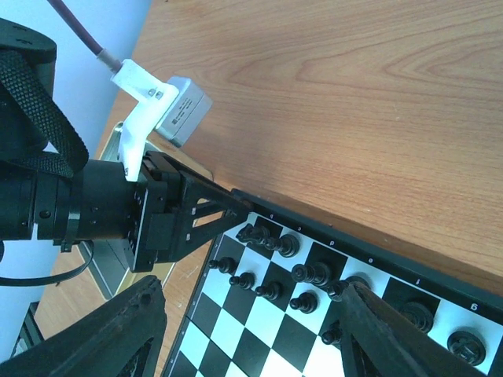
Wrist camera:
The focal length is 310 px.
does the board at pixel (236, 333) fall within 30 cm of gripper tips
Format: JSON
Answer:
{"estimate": true}
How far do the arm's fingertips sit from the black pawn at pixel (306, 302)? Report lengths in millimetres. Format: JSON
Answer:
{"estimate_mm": 152}
